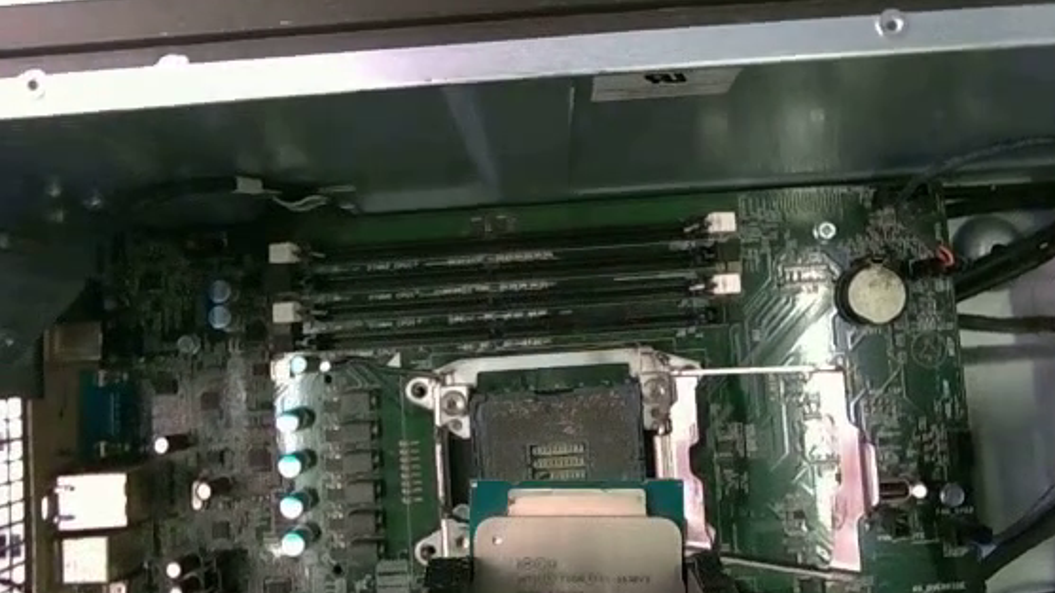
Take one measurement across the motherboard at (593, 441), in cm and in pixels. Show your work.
Physical size ≈ 30.3 cm
Opposite edges: (83, 462), (965, 426)
Size in pixels = √((965 - 83)² + (462 - 426)²) = 883 px
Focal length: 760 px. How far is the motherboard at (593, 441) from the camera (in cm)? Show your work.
Distance from the camera = focal length · physical size / size in pixels = 760 · 30.3 / 883 = 26.1 cm
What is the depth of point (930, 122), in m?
0.194
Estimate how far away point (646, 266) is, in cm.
26.2
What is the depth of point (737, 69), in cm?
12.2
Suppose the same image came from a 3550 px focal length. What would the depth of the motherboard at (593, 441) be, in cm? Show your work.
Distance from the camera = focal length · physical size / size in pixels = 3550 · 30.3 / 883 = 121.8 cm
